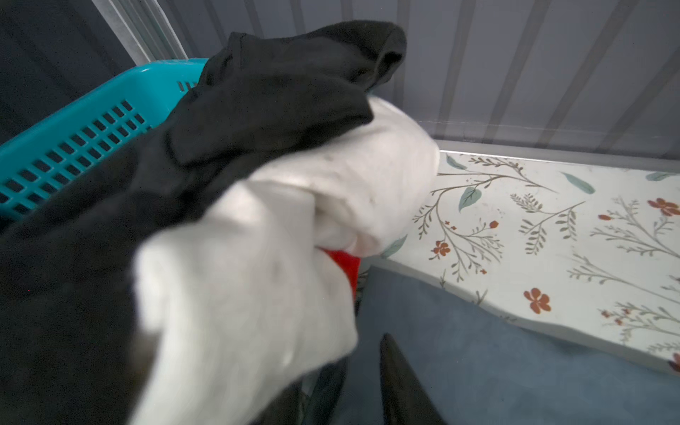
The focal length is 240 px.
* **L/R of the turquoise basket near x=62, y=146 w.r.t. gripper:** left
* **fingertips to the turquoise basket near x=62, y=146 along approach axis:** 148 millimeters
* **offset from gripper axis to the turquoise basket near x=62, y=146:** left by 236 millimeters, up by 44 millimeters
